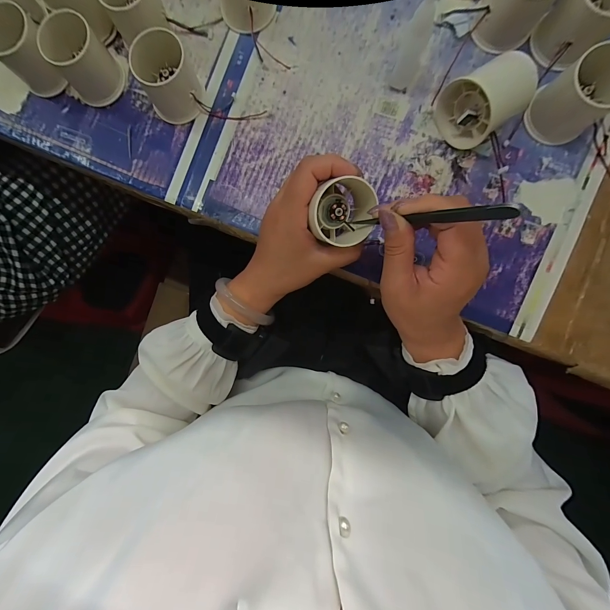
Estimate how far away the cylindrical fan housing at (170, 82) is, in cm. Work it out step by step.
Edge pixels: (144, 30), (188, 122)
Real size across the line of sight ≈ 10.0 cm
Size in pixels = √((188 - 144)² + (122 - 30)²) = 102 px
Focal length ≈ 290 px
Distance = focal length · real size / size in pixels = 290 · 10.0 / 102 = 28.4 cm
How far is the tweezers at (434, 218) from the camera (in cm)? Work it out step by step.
Edge pixels: (348, 225), (518, 208)
Real size across the line of sight ≈ 11.4 cm
Size in pixels = √((518 - 348)² + (225 - 208)²) = 171 px
Distance = focal length · real size / size in pixels = 290 · 11.4 / 171 = 19.3 cm
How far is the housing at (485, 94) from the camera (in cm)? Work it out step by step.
Edge pixels: (439, 132), (533, 61)
Real size across the line of sight ≈ 10.4 cm
Size in pixels = √((533 - 439)² + (132 - 61)²) = 118 px
Distance = focal length · real size / size in pixels = 290 · 10.4 / 118 = 25.6 cm
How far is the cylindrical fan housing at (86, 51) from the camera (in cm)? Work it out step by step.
Edge pixels: (45, 17), (115, 101)
Real size across the line of sight ≈ 10.8 cm
Size in pixels = √((115 - 45)² + (101 - 17)²) = 109 px
Distance = focal length · real size / size in pixels = 290 · 10.8 / 109 = 28.7 cm
